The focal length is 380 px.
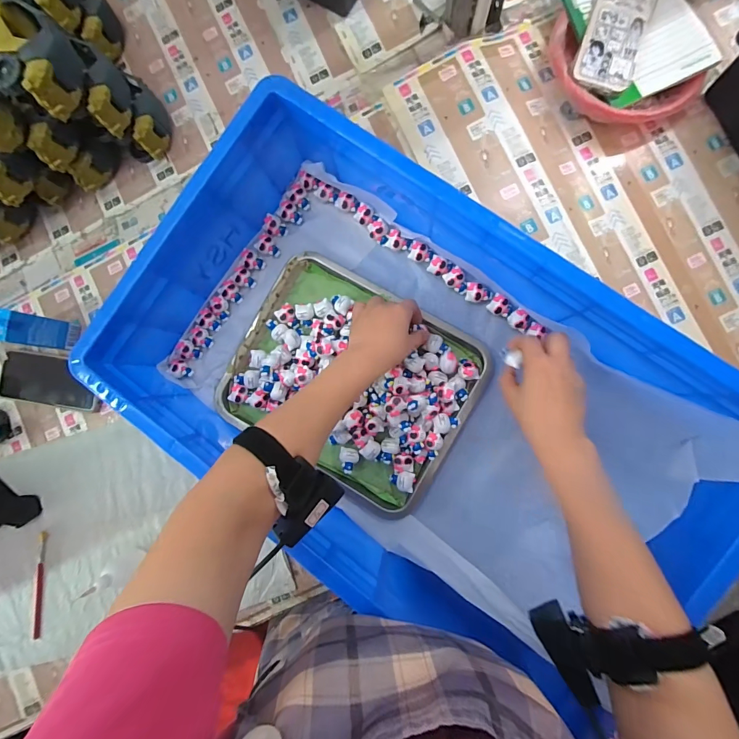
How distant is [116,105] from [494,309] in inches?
21.88

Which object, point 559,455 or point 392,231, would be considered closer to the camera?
point 559,455

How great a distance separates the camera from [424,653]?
25.2 centimetres

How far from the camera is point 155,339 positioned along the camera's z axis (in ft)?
1.653

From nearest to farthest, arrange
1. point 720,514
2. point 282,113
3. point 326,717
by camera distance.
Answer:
point 326,717, point 720,514, point 282,113

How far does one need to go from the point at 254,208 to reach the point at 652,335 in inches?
18.92

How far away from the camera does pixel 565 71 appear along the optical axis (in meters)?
0.489

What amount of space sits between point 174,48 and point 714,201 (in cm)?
81.0

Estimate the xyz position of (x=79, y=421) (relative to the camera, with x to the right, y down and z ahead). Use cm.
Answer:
(-43.7, 7.8, 56.6)

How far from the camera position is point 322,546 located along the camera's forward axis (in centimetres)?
40.2

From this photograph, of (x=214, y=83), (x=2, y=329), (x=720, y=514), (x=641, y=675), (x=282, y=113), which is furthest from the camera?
(x=214, y=83)

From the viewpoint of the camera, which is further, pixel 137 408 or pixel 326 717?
pixel 137 408

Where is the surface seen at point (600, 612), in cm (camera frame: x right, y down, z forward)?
(18.3, 19.2, 30.5)

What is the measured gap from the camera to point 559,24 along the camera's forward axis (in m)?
0.501

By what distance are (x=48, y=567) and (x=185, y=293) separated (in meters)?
0.455

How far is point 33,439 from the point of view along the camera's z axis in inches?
22.28

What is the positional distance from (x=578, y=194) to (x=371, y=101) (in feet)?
1.048

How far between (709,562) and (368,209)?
1.721 feet

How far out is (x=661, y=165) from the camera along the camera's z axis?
519mm

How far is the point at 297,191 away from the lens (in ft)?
1.703

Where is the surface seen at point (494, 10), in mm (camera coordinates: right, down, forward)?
(172, -496, 518)

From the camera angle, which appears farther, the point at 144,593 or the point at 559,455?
the point at 559,455

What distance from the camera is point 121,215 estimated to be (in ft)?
1.890
